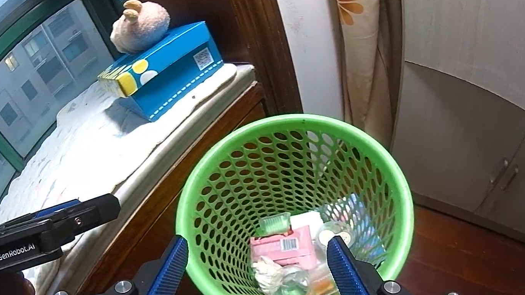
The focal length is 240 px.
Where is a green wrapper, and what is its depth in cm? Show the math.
Pixel: (274, 223)
Endpoints: (259, 226), (290, 222)
Apparent size = √((290 - 259)² + (226 - 222)²) = 31 px
Actual size ≈ 5.7 cm
Depth = focal length × actual size / apparent size = 240 × 5.7 / 31 = 44.1 cm
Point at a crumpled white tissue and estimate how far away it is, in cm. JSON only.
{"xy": [269, 273], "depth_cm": 36.1}
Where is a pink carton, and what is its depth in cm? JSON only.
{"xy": [286, 246], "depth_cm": 39.3}
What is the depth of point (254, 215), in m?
0.444
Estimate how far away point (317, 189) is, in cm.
41.3
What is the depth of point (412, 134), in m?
0.499
